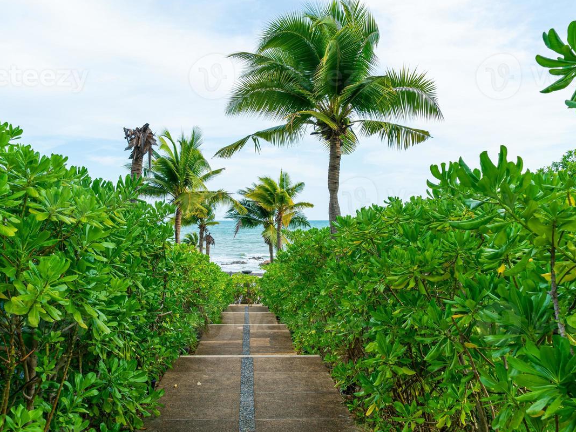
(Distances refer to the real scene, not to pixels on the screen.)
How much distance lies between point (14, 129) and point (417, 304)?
2.45 metres

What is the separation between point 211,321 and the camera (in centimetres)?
1031

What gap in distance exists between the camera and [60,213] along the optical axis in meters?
1.71

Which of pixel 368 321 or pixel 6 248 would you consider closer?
pixel 6 248

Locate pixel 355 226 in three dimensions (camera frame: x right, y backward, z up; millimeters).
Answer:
(610, -3589, -98)

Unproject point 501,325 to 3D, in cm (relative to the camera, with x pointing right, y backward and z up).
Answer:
(78, -148, -41)

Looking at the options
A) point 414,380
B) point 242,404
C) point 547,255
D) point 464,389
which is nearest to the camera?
point 547,255

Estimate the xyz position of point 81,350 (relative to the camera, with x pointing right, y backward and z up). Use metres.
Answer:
(-1.45, -2.52, -0.95)

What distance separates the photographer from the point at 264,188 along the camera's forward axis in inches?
1002

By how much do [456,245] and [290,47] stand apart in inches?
415

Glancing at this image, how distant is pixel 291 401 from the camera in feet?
14.5

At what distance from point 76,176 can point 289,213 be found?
25238 millimetres

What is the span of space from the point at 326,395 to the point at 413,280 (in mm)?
3015

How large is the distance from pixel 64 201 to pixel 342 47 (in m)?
9.96

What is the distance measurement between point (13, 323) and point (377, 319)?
210cm

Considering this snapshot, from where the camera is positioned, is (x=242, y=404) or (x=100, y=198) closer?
(x=100, y=198)

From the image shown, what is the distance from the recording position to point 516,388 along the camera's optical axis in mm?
1540

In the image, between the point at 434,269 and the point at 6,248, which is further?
the point at 434,269

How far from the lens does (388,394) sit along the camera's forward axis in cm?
285

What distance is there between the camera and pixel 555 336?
1.12 metres

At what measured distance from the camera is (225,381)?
16.2ft

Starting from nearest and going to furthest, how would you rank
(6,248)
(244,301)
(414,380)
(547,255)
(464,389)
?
(547,255)
(6,248)
(464,389)
(414,380)
(244,301)

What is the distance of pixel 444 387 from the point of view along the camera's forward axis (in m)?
2.55
